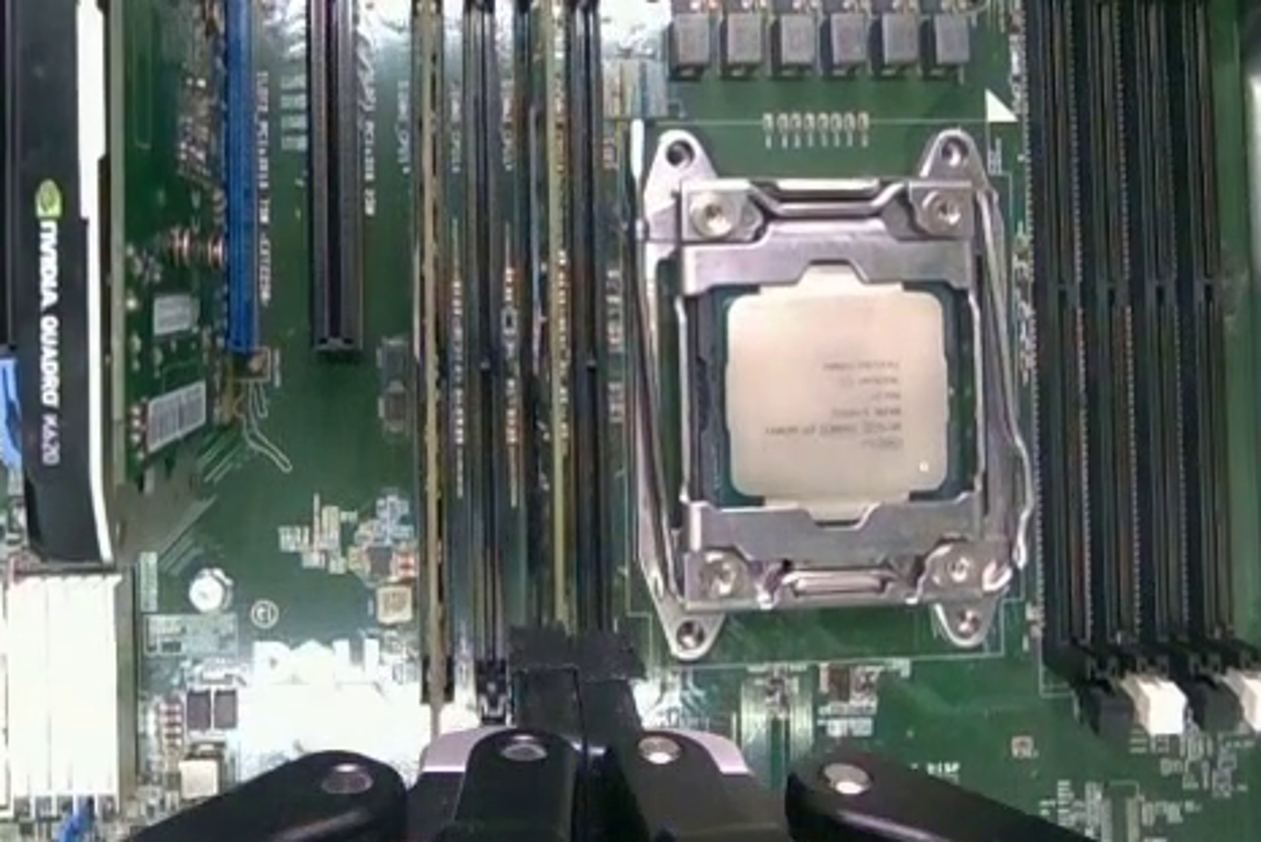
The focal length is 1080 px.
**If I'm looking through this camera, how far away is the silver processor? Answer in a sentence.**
In camera coordinates, the silver processor has a depth of 20.6 centimetres.

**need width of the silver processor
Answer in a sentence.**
The width across the silver processor works out to 4.4 centimetres.

